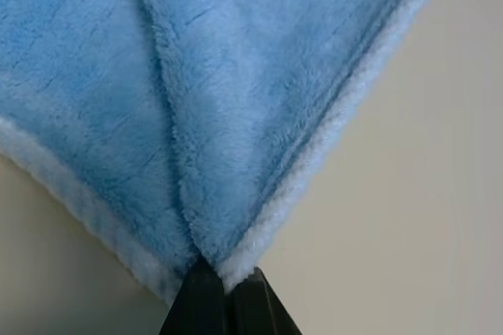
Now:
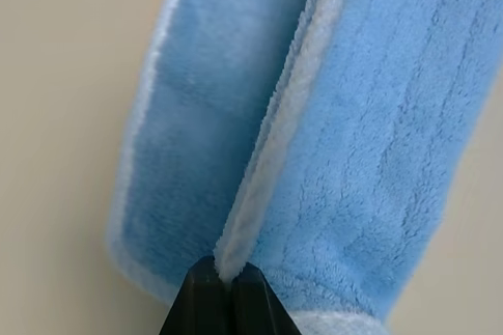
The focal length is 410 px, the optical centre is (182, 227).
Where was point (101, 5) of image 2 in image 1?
out of view
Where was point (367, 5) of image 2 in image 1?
out of view
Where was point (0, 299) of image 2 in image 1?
out of view
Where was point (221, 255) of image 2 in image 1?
moved
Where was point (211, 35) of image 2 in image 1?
out of view
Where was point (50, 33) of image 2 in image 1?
out of view
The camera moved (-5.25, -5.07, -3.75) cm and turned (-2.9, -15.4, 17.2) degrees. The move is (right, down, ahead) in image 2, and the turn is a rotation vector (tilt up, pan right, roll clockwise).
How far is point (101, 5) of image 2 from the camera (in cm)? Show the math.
Same point in image 1: out of view, so can't triangulate
Estimated depth ≈ 18.9 cm
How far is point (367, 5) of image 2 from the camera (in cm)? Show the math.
Same point in image 1: out of view, so can't triangulate
Estimated depth ≈ 13.3 cm
